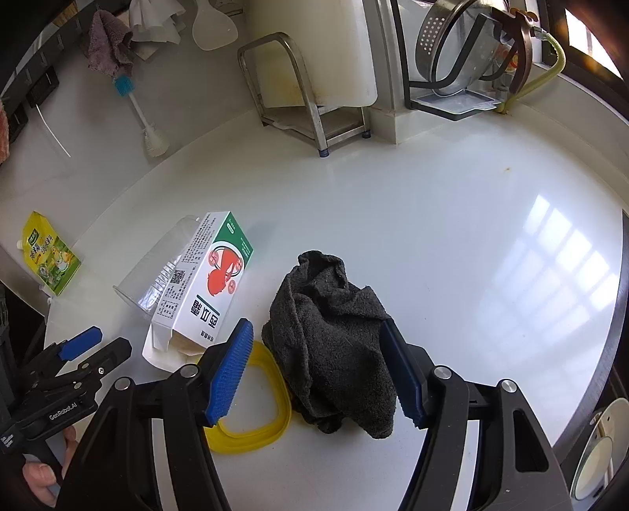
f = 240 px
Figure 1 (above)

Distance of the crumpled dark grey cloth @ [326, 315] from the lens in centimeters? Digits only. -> 13.0
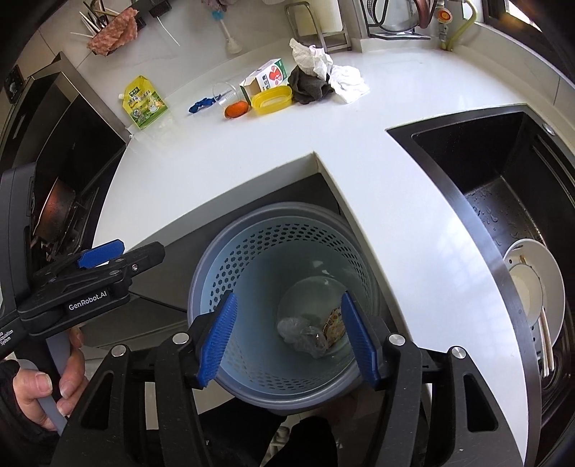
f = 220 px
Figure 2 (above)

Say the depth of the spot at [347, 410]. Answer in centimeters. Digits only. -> 65.5
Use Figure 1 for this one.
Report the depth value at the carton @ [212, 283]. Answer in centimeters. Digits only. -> 16.2
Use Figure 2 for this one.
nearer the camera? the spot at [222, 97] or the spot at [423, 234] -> spot at [423, 234]
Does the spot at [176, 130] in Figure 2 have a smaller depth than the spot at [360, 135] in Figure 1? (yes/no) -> No
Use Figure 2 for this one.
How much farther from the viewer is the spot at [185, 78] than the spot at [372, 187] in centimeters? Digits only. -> 31.4
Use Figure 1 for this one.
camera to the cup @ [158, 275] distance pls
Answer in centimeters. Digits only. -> 15.2
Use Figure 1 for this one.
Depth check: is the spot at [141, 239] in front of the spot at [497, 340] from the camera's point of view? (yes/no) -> No
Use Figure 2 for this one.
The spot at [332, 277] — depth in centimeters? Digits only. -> 48.9
